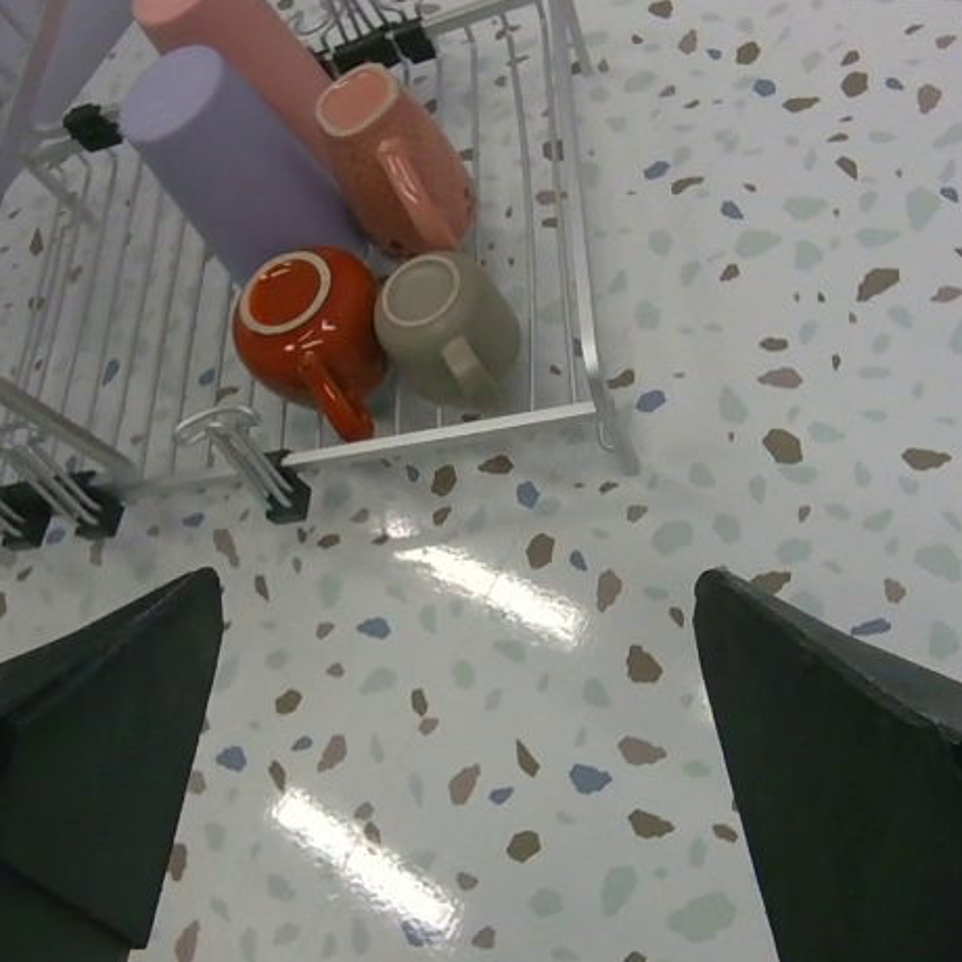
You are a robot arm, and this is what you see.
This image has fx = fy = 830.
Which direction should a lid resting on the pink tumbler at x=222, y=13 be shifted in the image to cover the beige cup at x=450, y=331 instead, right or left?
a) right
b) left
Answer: a
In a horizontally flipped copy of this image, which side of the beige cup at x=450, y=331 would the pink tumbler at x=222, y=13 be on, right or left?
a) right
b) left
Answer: a
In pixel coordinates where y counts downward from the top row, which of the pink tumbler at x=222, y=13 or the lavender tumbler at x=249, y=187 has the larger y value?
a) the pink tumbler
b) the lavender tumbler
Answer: b
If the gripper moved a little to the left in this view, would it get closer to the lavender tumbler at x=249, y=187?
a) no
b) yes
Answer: b
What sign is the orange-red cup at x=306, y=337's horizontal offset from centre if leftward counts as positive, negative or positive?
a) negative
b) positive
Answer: b
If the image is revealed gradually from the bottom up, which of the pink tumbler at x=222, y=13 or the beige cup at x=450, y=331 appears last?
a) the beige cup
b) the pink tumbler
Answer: b
